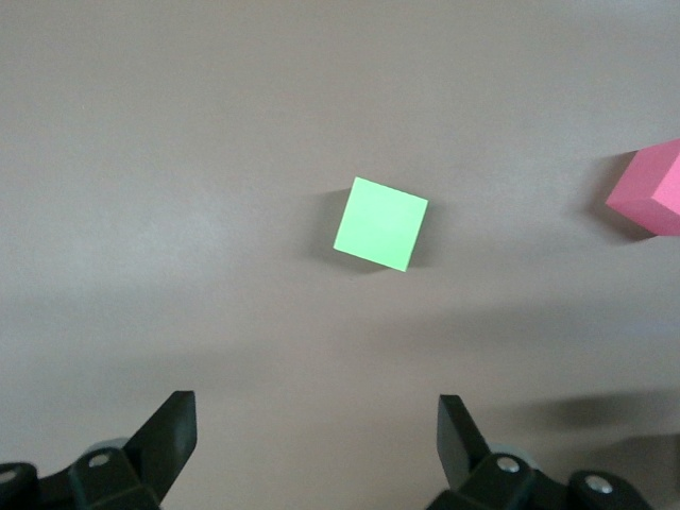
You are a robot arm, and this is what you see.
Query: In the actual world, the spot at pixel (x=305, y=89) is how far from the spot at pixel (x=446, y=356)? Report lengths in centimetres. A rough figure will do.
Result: Just about 29 cm.
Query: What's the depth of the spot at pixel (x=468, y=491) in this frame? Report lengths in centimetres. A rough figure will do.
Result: Close to 9 cm.
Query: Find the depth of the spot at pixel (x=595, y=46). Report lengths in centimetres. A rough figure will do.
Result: I'd say 38 cm.
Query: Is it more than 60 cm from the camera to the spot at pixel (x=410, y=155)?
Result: Nope
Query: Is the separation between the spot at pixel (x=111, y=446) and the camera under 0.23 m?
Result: Yep
